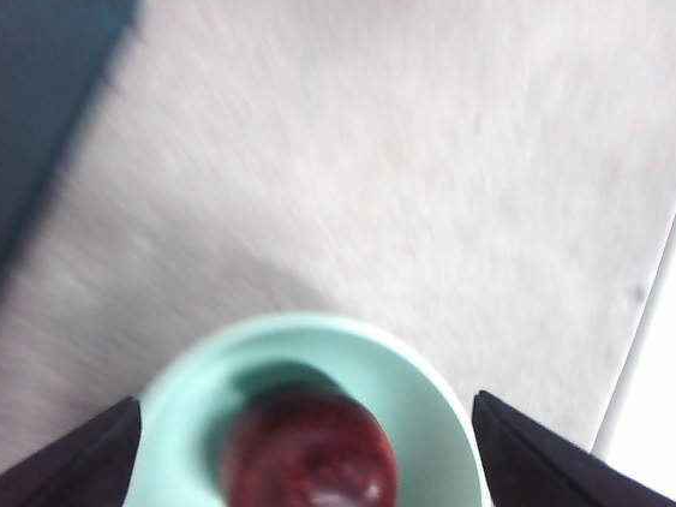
my fingertips and the bowl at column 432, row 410, less than 4 centimetres apart?
Answer: Nope
my fingertips and the plum, less than 11 centimetres apart?
Answer: Yep
